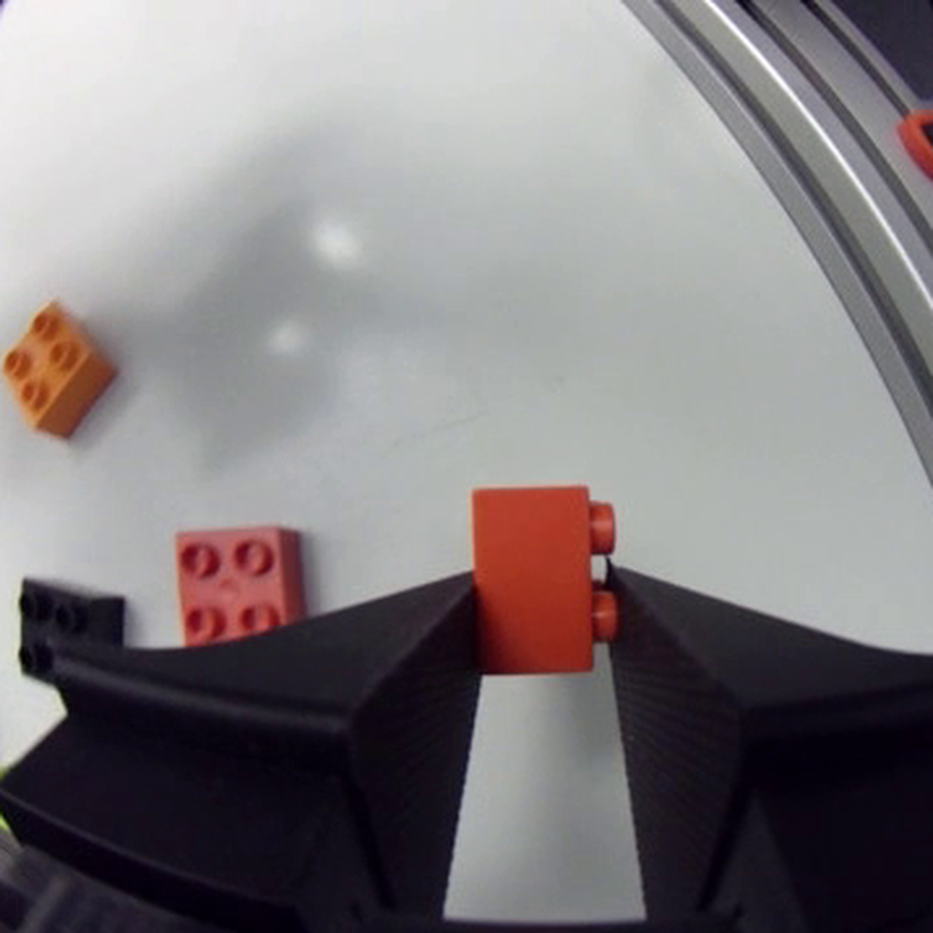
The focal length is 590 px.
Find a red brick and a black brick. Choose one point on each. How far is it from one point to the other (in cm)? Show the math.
Red brick: at (535, 579), depth: about 10.8 cm
Black brick: at (69, 621), depth: about 12.0 cm
Gap across the image: about 13.5 cm
Depth gap = 12.0 - 10.8 = 1.2 cm
Straight-line distance = sqrt(gap across the image^2 + depth gap^2) = sqrt(13.5^2 + 1.2^2) = 13.6 cm
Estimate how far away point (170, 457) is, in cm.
15.5
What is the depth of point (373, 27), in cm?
20.5
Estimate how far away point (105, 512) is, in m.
0.148
